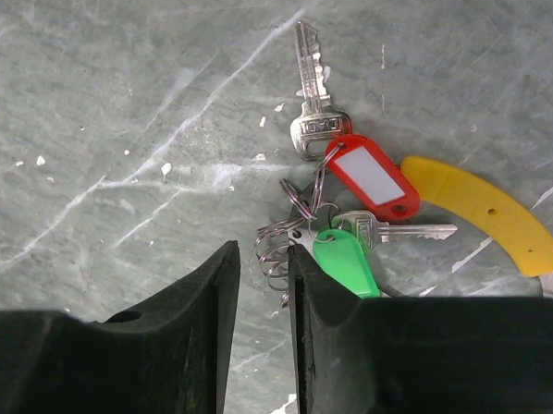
camera distance: the spot at (400, 158) less than the spot at (20, 133)?
Yes

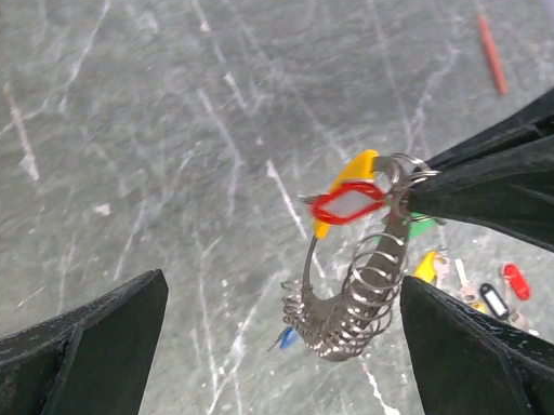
camera distance: the spot at (471, 182) less than the spot at (114, 124)?
Yes

